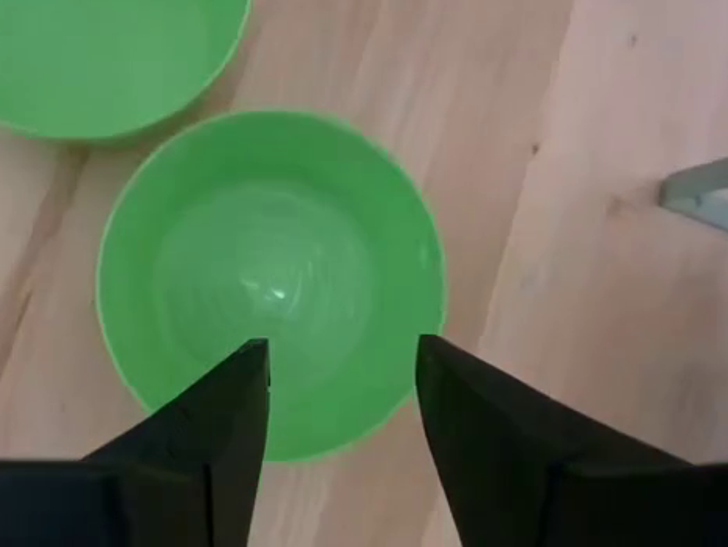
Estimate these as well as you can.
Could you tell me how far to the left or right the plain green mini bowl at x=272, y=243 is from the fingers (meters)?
left 0.018 m
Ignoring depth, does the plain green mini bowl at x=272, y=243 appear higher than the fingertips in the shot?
yes
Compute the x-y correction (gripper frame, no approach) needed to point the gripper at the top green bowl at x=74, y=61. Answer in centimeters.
left 9.8 cm; up 6.3 cm
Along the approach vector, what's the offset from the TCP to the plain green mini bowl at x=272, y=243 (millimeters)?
roughly 103 mm
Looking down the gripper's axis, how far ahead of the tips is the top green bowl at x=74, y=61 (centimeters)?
roughly 12.3 cm
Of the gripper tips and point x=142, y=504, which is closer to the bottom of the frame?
point x=142, y=504
